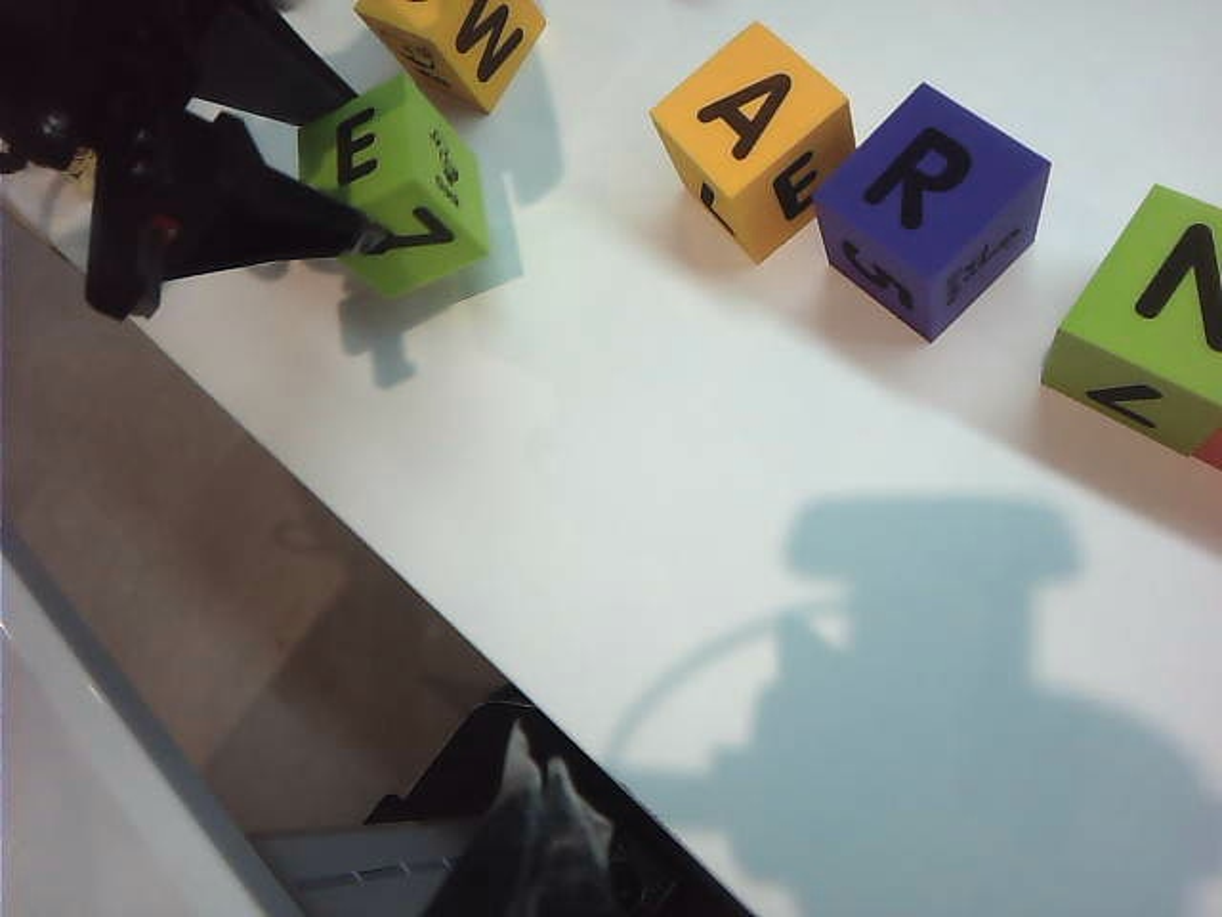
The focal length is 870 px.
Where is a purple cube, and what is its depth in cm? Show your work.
Pixel: (930, 209)
Edge pixels: (859, 284), (1003, 134)
Size in pixels = sqrt((1003 - 859)**2 + (284 - 134)**2) = 208 px
Physical size ~ 6.6 cm
Depth = focal length * physical size / size in pixels = 870 * 6.6 / 208 = 27.6 cm
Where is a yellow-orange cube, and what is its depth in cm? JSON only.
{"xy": [757, 125], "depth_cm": 29.7}
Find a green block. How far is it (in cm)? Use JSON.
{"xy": [384, 153], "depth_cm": 31.2}
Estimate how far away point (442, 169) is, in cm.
32.9
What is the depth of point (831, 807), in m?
0.285
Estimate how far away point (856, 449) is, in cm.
31.0
